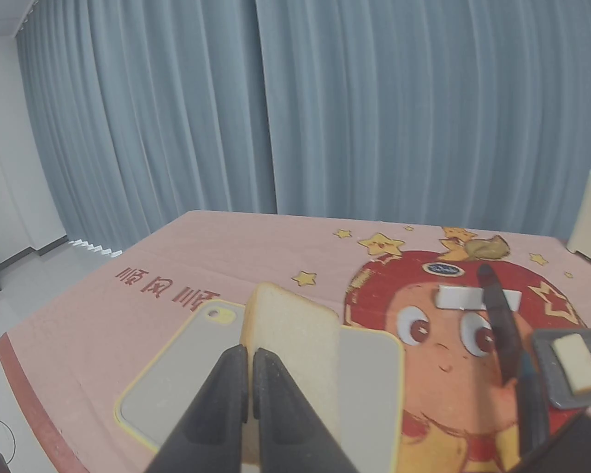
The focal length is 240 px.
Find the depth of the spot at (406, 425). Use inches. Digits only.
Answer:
6.6
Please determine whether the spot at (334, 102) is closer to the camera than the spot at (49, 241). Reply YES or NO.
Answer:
YES
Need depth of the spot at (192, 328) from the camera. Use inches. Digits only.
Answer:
10.6
